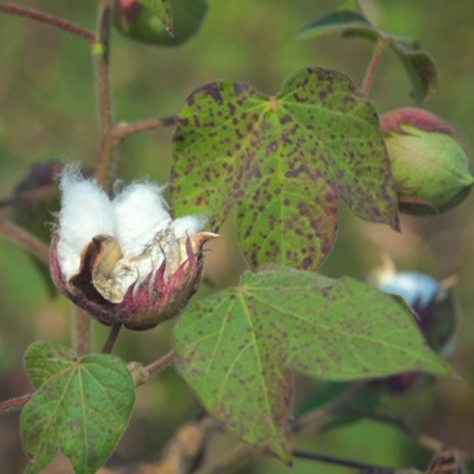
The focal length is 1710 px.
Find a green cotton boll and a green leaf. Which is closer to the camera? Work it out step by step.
Green cotton boll: at (427, 162), depth ≈ 51.7 cm
Green leaf: at (287, 340), depth ≈ 44.4 cm
Comparison: 44.4 < 51.7
Closer to the camera: green leaf
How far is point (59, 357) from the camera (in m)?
0.464
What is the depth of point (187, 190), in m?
0.491
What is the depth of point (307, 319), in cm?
44.5
